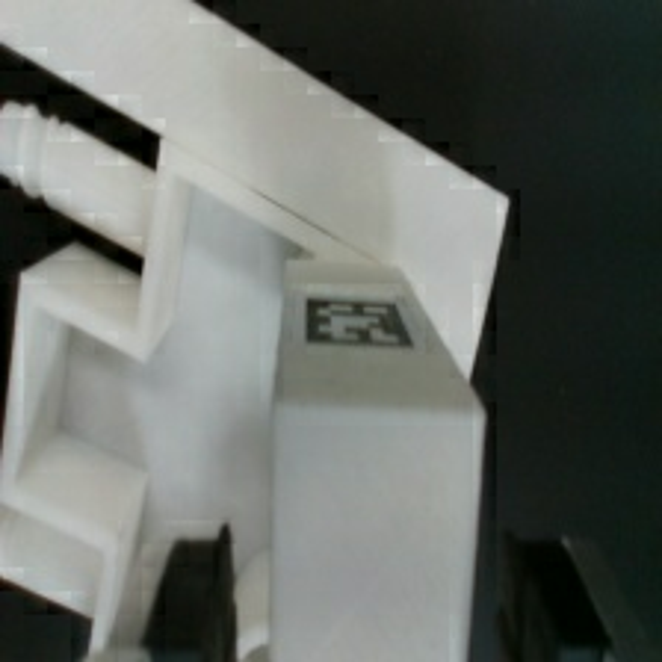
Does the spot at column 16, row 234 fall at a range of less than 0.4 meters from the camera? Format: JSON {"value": true}
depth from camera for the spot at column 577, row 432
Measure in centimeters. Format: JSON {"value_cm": 17.0}
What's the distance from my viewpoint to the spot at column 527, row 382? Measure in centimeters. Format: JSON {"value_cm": 16.7}
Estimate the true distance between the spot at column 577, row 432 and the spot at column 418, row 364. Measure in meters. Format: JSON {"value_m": 0.119}
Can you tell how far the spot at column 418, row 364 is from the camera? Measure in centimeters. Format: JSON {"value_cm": 7.9}
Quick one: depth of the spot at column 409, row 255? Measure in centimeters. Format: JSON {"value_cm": 12.9}
